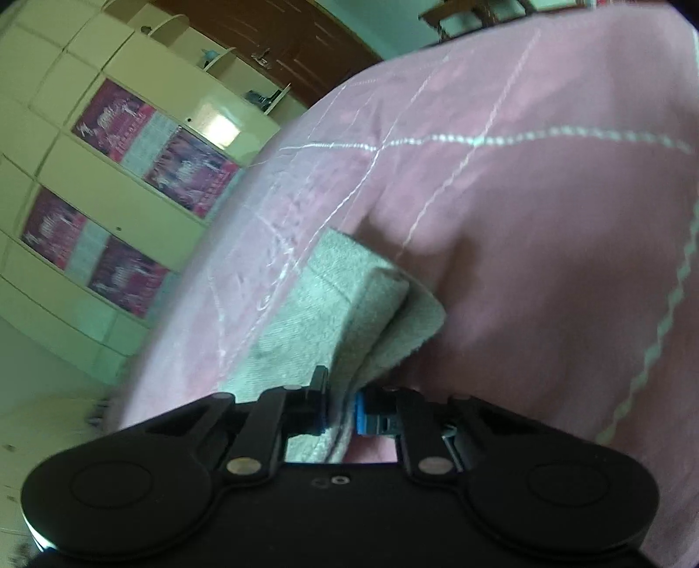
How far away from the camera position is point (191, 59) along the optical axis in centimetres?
174.2

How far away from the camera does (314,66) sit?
225.6 centimetres

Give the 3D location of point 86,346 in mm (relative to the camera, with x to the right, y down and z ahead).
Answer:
(-1815, 392, 1802)

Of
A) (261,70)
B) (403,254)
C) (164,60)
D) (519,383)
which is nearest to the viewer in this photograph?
(519,383)

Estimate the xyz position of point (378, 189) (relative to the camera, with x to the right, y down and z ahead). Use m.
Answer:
(0.039, -0.100, 0.304)

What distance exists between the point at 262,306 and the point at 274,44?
2675 mm

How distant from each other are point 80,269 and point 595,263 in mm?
2424

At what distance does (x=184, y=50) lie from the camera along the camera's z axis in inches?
67.01

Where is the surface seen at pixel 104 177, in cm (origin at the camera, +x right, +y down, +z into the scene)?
(-149.9, -73.8, 158.5)

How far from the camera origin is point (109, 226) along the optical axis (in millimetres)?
1698

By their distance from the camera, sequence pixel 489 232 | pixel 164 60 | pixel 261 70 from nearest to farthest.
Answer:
pixel 489 232 → pixel 164 60 → pixel 261 70

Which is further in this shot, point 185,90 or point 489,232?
point 185,90

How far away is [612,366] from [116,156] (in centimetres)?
231.2

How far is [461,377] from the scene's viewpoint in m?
0.145

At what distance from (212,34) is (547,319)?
113.54 inches

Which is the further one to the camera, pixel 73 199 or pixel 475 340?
pixel 73 199

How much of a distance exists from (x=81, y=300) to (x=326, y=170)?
2173mm

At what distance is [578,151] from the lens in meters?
0.143

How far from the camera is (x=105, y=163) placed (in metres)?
1.562

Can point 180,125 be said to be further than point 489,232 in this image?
Yes

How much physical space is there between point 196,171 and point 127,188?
47.7 centimetres

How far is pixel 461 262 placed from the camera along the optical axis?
0.599ft

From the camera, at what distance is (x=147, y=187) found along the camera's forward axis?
1.741 m
